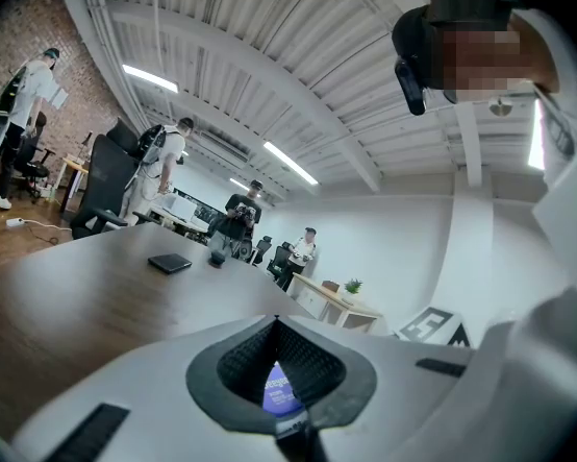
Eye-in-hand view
The photo places the surface at (315, 243) at a depth of 3.45m.
The distance from the camera to the surface at (232, 274) is 0.65m.
In this image, the depth of the surface at (343, 190) is roughly 3.38m.
The surface at (409, 256) and the surface at (343, 190) sit about 1.96m from each other.
From where the picture was taken, the surface at (409, 256) is about 1.94m away.
In this photo, of the surface at (218, 171) and the surface at (271, 132), the more distant one is the surface at (218, 171).
The surface at (331, 177) is at a depth of 3.52m.
